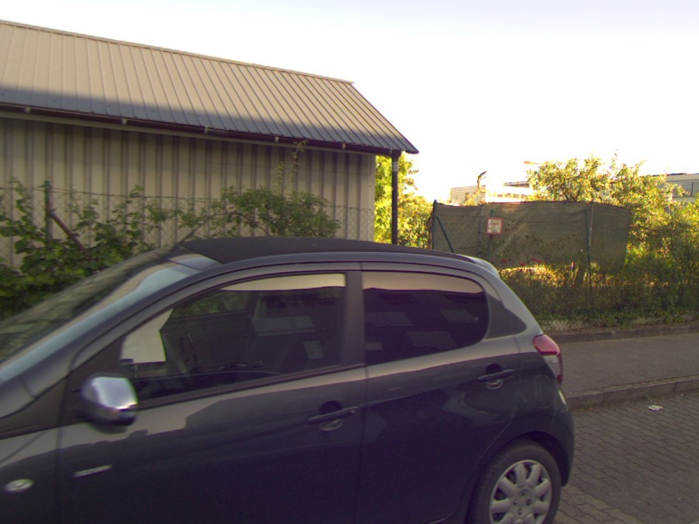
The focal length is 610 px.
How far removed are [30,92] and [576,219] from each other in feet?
25.4

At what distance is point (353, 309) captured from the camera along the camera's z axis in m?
2.59

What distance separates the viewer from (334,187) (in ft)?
24.6

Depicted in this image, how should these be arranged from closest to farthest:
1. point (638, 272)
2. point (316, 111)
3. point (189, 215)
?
point (189, 215) < point (316, 111) < point (638, 272)

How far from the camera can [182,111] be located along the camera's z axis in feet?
21.3

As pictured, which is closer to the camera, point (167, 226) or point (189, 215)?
point (189, 215)

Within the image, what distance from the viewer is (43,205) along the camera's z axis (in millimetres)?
6028

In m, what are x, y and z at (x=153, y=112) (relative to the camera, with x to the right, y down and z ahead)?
(-1.90, -1.42, 6.26)

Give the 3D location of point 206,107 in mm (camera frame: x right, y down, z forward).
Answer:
(-1498, -1575, 6693)

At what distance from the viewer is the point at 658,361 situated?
21.2 ft

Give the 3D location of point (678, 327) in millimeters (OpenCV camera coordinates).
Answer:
(4844, 936, 8580)

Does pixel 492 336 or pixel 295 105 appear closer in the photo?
pixel 492 336

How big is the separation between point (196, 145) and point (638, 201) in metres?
7.81

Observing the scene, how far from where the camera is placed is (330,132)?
701 centimetres

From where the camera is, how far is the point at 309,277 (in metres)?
2.59

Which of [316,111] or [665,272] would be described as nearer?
[316,111]

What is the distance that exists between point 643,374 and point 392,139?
380cm

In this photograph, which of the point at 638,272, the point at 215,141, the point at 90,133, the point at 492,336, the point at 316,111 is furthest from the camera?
the point at 638,272

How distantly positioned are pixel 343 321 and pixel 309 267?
26 centimetres

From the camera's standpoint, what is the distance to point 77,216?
6.42m

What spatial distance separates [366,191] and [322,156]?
0.71m

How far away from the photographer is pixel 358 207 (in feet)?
25.1

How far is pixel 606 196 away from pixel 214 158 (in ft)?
23.7
